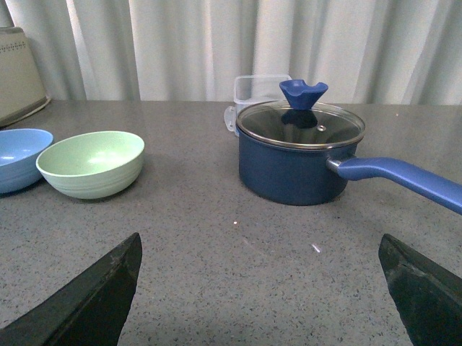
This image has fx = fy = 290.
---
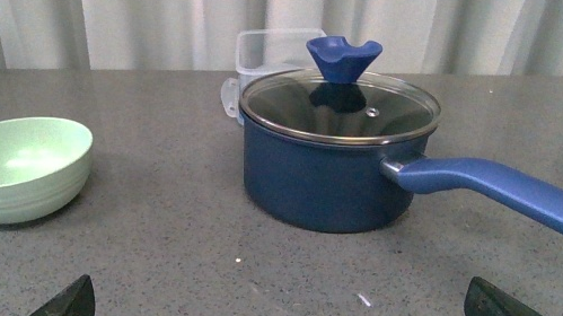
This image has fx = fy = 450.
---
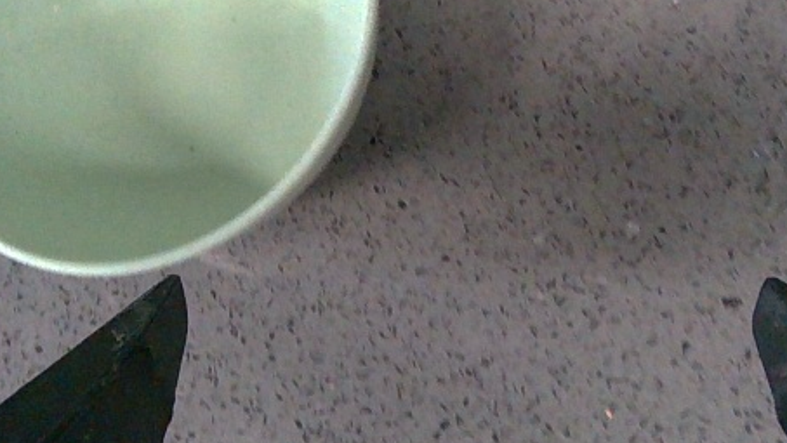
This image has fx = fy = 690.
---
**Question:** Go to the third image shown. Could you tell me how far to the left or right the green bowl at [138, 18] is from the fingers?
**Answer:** Left 97 millimetres

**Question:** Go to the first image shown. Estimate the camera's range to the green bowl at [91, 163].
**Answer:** 444 millimetres

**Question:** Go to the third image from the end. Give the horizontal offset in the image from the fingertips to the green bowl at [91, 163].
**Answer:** Left 226 millimetres

